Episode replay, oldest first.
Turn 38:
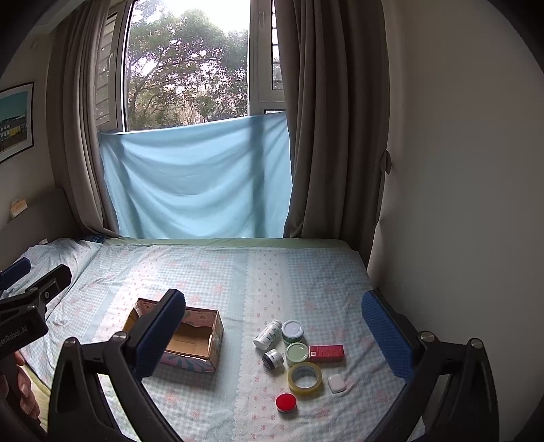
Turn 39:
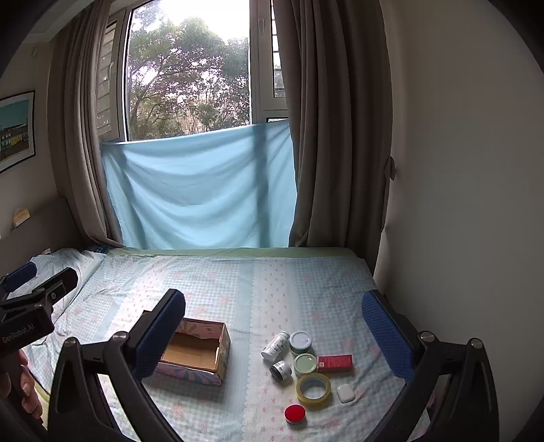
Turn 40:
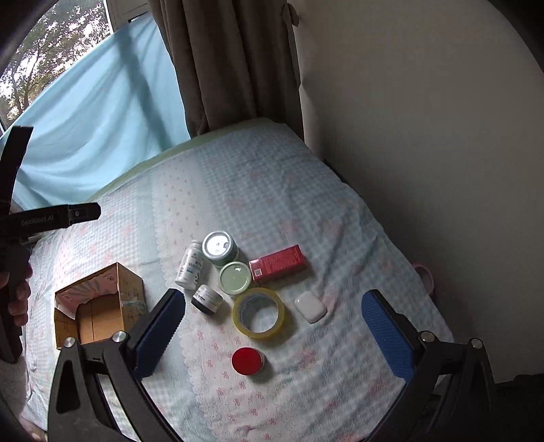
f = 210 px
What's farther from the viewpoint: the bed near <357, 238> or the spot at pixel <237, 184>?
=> The spot at pixel <237, 184> is the farther one.
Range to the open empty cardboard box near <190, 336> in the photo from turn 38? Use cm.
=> I'd say 59.9 centimeters.
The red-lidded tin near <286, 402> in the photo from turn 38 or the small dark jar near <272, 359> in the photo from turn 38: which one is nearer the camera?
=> Should be the red-lidded tin.
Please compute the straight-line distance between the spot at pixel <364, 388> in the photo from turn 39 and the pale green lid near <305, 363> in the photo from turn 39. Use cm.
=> About 19.7 centimeters apart.
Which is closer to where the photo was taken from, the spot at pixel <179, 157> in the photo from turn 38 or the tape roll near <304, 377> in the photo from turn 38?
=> Looks like the tape roll near <304, 377> in the photo from turn 38.
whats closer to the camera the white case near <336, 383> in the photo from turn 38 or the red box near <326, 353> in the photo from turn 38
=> The white case sits closer.
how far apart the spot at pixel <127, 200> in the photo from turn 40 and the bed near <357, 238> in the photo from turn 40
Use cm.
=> Close to 73.3 centimeters.
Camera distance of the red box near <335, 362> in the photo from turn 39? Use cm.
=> About 49.5 centimeters from the camera.
